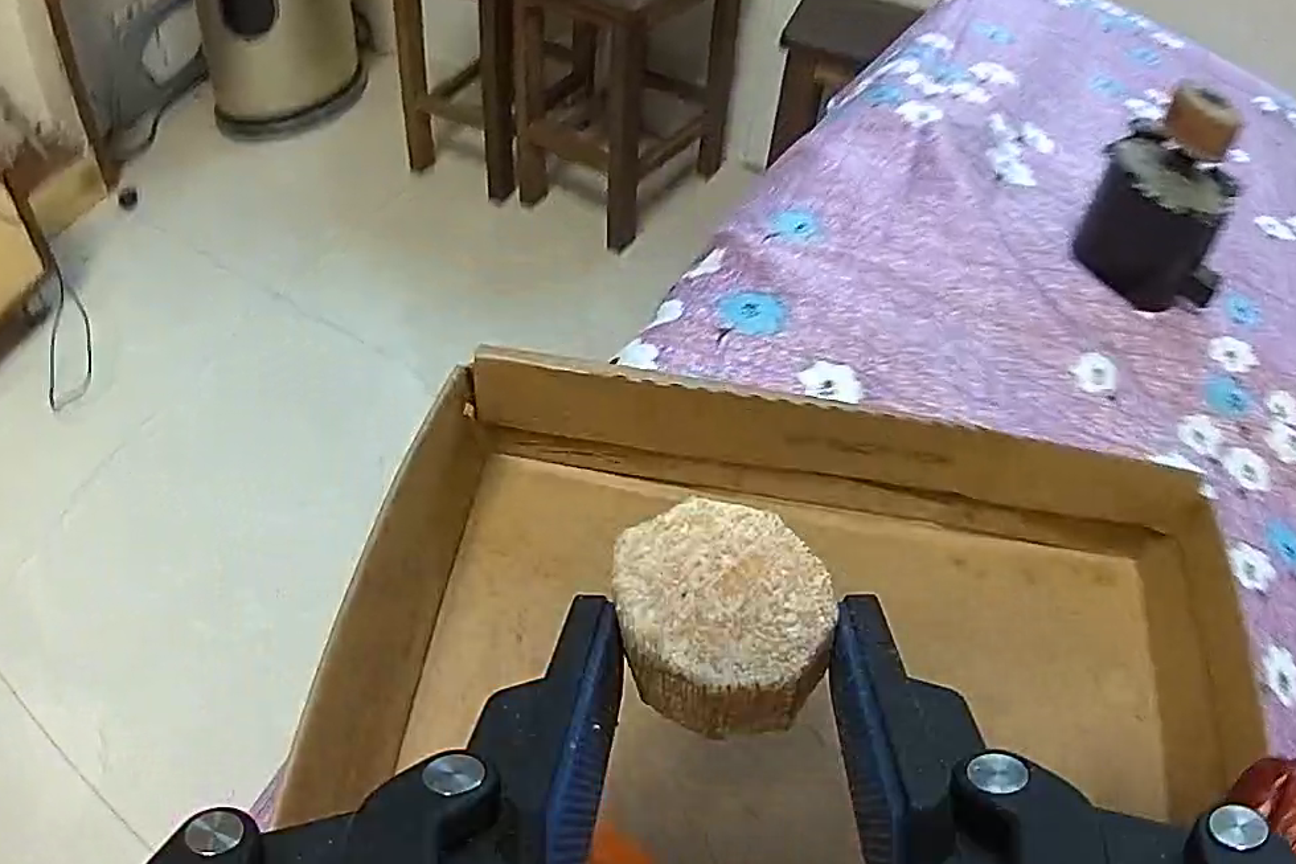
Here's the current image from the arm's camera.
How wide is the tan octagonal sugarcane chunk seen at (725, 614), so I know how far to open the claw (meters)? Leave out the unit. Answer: 0.030
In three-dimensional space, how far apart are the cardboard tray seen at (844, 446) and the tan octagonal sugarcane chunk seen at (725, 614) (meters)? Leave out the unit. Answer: 0.099
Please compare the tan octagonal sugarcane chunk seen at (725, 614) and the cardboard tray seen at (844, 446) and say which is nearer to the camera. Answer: tan octagonal sugarcane chunk
